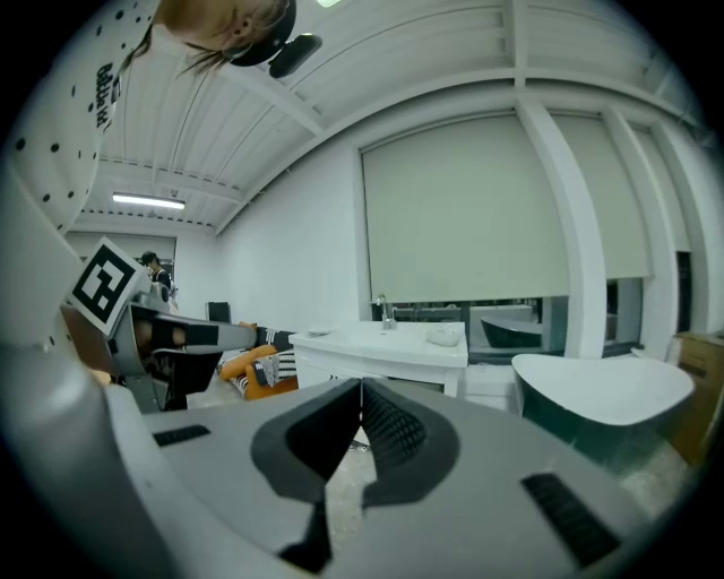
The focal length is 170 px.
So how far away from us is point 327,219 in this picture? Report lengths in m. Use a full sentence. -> Looking through the camera, point 327,219 is about 1.516m away.
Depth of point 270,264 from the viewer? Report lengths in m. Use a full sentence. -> Measured from the camera, point 270,264 is 2.006m away.
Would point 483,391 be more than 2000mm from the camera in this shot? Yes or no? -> No.
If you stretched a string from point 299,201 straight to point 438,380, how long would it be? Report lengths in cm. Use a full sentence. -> The distance from point 299,201 to point 438,380 is 204.7cm.
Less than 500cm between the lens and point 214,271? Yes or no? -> Yes.
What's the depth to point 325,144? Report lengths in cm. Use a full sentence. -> From the lens, point 325,144 is about 155.4cm away.
